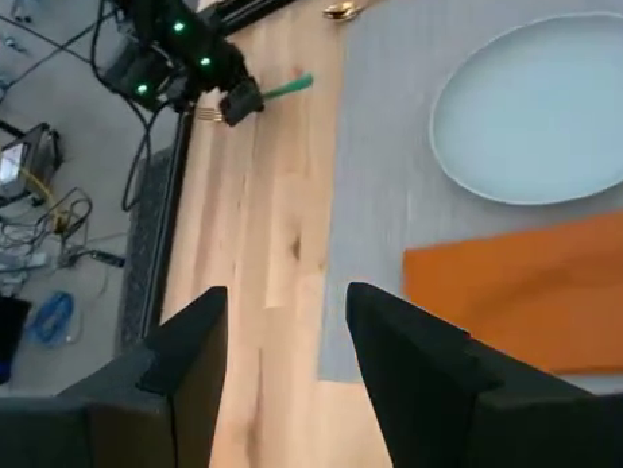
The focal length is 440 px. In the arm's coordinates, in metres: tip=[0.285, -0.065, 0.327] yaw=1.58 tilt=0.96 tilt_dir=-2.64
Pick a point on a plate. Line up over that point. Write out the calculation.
Plate: at (553, 119)
Spot straight below the gripper: (492, 403)
Gap right in the picture ≈ 0.109 m
Gap up in the picture ≈ 0.247 m
Picture right, in the arm's axes = (cos(yaw), sin(yaw)) = (cos(1.58), sin(1.58)) = (-0.009, 1.000)
Picture up, in the arm's axes = (-sin(yaw), cos(yaw)) = (-1.000, -0.009)
Move = gap right · picture right + gap up · picture up = 0.109 · (-0.009, 1.000) + 0.247 · (-1.000, -0.009) = (-0.248, 0.107) m
Target = tip + move = (0.285, -0.065) + (-0.248, 0.107) = (0.037, 0.042) m
Length of the move = √((-0.248)² + 0.107²) = 0.270 m
Lined up to begin with (within 0.02 m)? 0.270 ≥ 0.02, so no
